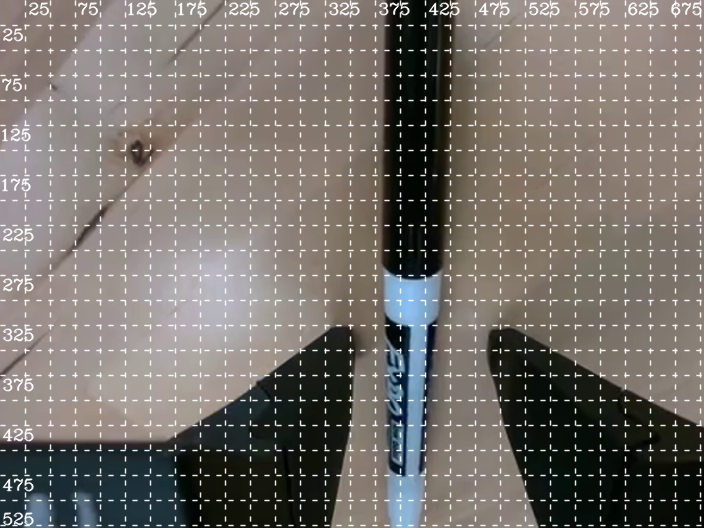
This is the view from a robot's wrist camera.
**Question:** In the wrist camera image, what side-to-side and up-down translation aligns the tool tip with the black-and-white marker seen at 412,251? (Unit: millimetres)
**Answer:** Adjust 6 millimetres to the left and 29 millimetres up.

